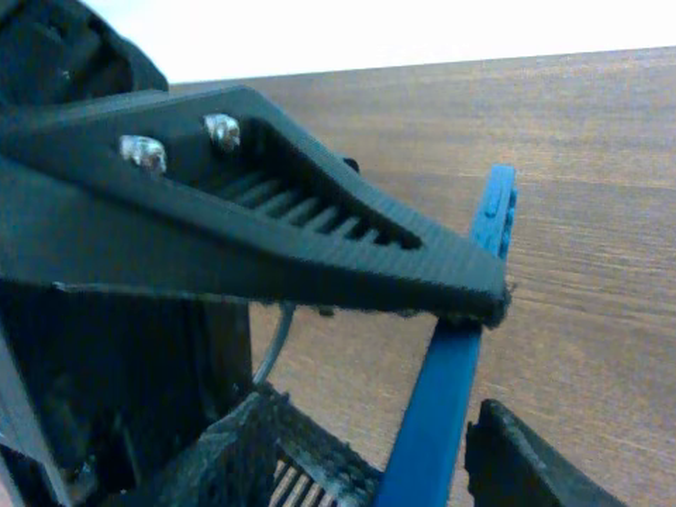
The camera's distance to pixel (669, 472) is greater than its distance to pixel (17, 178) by 14 cm.
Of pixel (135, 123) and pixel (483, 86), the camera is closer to pixel (135, 123).
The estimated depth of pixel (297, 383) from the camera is 33 cm.
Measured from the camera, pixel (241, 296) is 7 cm away.
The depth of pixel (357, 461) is 14 cm.
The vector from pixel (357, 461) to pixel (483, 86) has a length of 38 cm.
